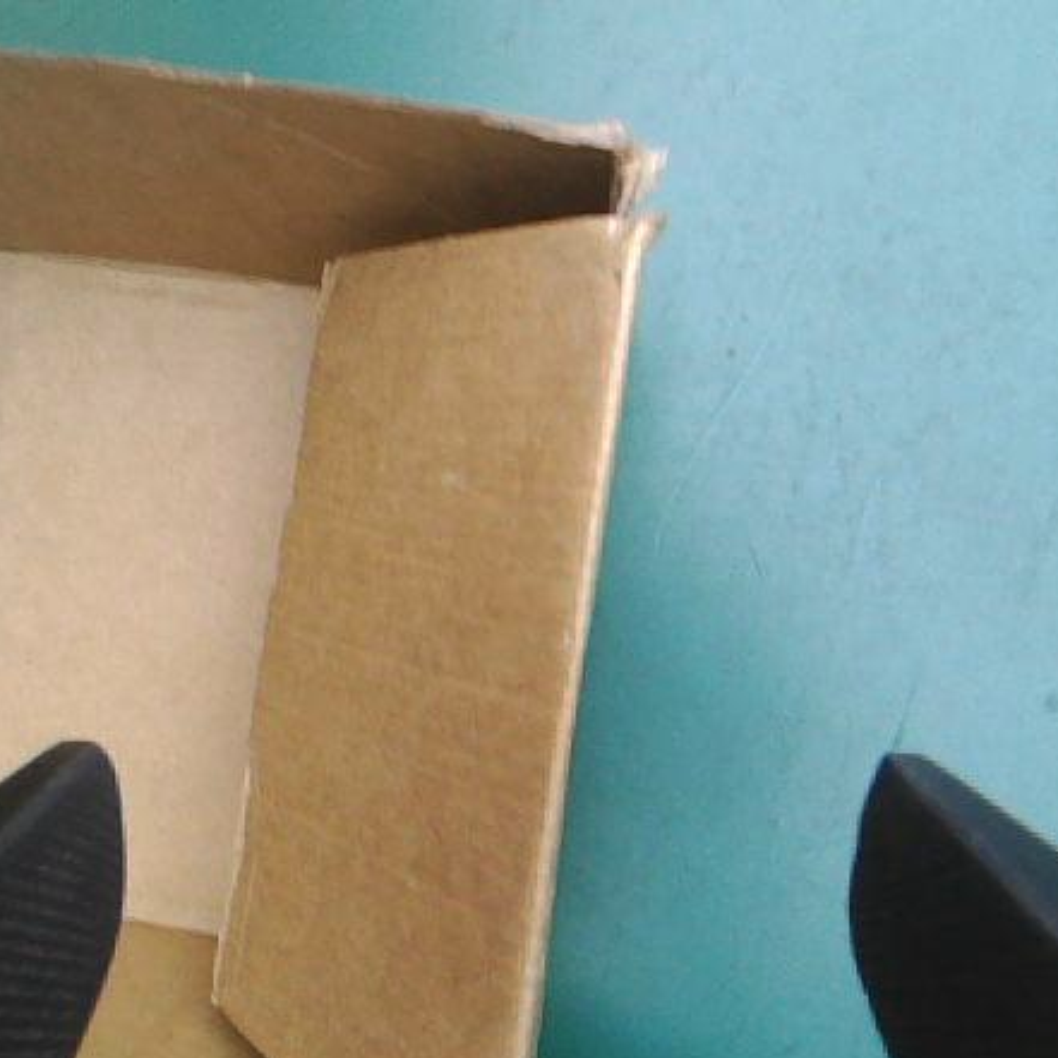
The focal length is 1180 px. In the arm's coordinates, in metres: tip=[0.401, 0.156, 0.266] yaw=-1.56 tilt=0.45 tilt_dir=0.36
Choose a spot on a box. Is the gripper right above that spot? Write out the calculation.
Box: pixel (188, 397)
Going straight down, the gripper lands at: (555, 742)
Offset right in the image: about -0.108 m
Offset up in the image: about 0.074 m
Image right, in the arm's axes = (cos(yaw), sin(yaw)) = (cos(-1.56), sin(-1.56)) = (0.011, -1.000)
Image up, in the arm's axes = (-sin(yaw), cos(yaw)) = (1.000, 0.011)
Move = offset right * image right + offset up * image up = -0.108 * (0.011, -1.000) + 0.074 * (1.000, 0.011) = (0.073, 0.109) m
Goal = tip + move = (0.401, 0.156) + (0.073, 0.109) = (0.474, 0.265) m
Length of the move = sqrt(0.073^2 + 0.109^2) = 0.131 m
Lined up (within 0.02 m)? 0.131 >= 0.02, so no
